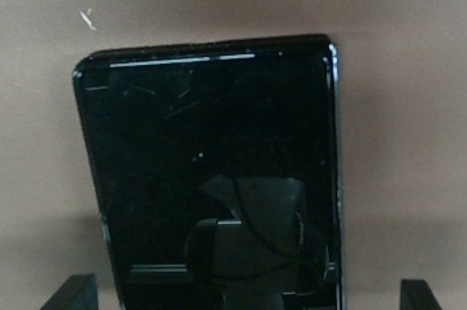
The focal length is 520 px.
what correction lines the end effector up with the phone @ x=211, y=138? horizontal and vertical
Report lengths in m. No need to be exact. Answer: 0.01 left, then 0.05 up
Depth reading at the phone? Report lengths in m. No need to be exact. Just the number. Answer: 0.14
